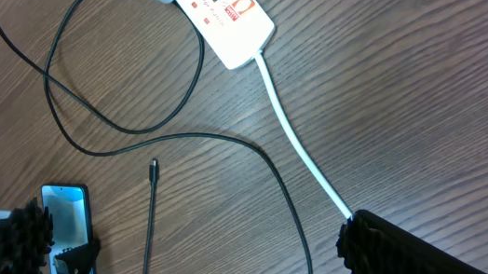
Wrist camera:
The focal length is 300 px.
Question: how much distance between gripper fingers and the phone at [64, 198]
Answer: ~384 millimeters.

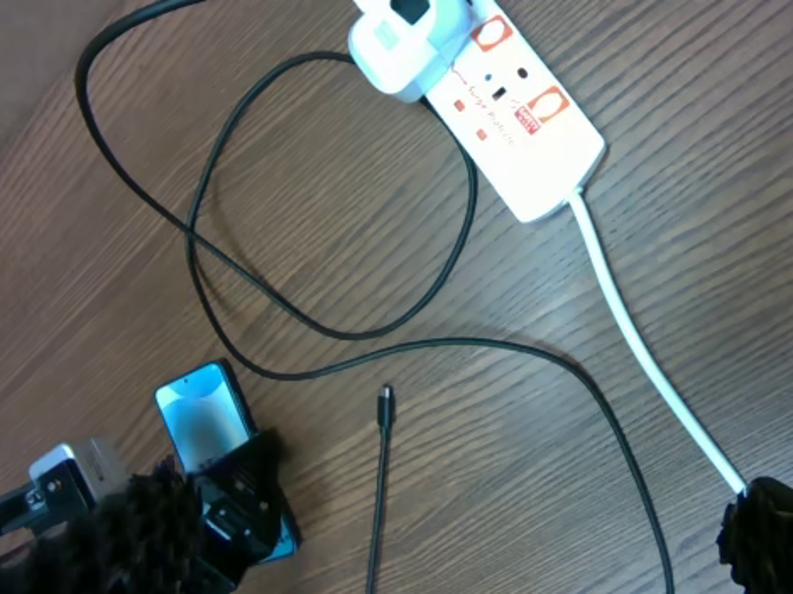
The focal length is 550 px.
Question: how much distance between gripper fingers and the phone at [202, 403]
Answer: ~391 millimeters.

